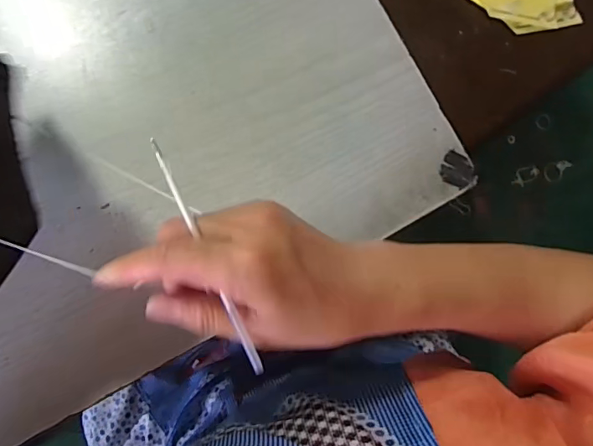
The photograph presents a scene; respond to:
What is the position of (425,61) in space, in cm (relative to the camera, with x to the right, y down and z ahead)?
(11.2, -13.9, 40.5)

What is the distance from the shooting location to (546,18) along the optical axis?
0.421m

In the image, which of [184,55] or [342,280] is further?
[184,55]

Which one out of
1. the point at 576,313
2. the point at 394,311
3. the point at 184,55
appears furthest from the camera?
the point at 184,55

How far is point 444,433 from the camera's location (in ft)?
0.888

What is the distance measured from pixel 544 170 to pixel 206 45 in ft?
3.751

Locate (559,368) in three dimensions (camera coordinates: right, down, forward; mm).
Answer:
(160, 88, 285)

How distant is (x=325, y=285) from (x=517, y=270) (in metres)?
0.147

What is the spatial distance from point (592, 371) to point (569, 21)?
0.325 m

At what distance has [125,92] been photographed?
364mm

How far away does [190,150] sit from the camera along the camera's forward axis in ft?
1.207

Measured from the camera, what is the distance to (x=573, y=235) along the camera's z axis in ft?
3.892

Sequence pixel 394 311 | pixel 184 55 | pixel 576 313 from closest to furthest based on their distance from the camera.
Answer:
pixel 394 311 → pixel 576 313 → pixel 184 55

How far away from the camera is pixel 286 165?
375 millimetres

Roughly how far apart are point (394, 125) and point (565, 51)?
0.624 ft

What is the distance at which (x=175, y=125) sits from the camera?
0.369 m

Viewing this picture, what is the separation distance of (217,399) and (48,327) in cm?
16.9

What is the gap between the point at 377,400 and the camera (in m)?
0.307

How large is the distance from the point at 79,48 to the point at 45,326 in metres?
0.212

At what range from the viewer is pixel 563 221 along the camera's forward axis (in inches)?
47.43

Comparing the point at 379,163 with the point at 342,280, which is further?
the point at 379,163

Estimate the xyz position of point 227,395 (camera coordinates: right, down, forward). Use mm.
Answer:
(-64, 158, 432)

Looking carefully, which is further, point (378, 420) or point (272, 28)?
point (272, 28)
